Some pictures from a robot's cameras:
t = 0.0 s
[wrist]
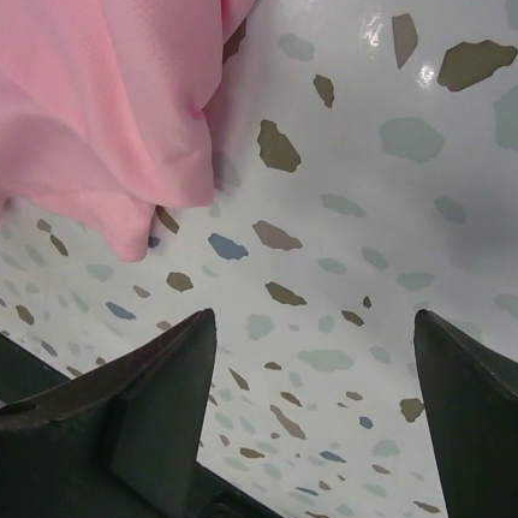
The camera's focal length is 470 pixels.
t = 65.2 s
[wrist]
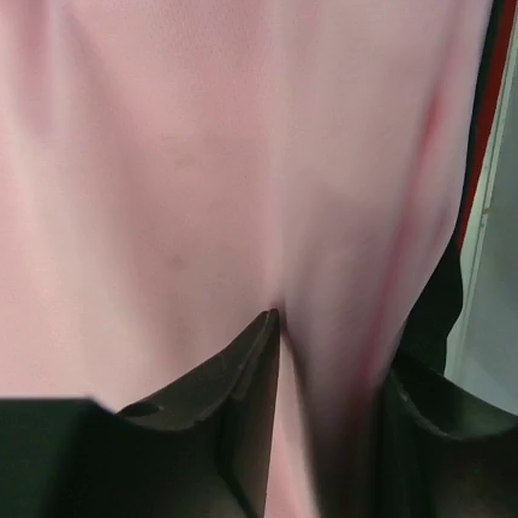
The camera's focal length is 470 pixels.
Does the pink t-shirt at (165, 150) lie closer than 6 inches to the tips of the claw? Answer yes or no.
Yes

